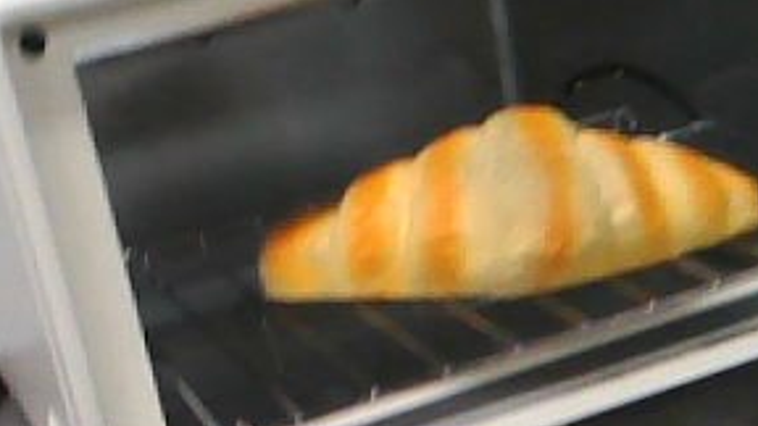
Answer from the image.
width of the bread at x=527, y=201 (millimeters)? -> 56 millimeters
